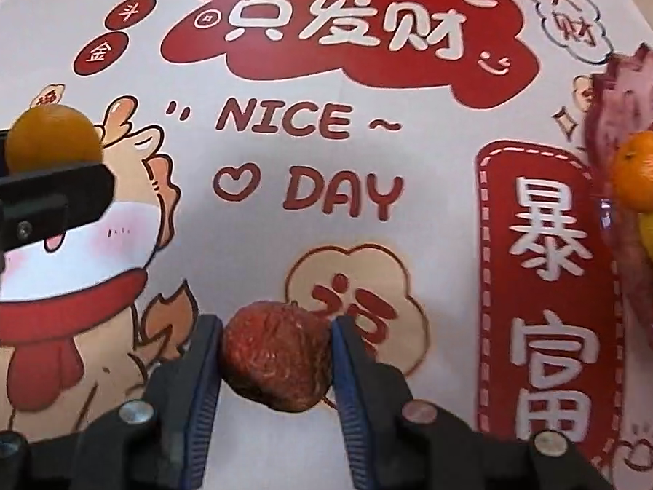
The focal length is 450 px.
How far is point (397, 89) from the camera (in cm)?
29.9
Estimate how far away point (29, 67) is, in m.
0.389
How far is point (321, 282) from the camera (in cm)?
23.2
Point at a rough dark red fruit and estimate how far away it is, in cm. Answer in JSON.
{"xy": [275, 346], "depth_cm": 10.3}
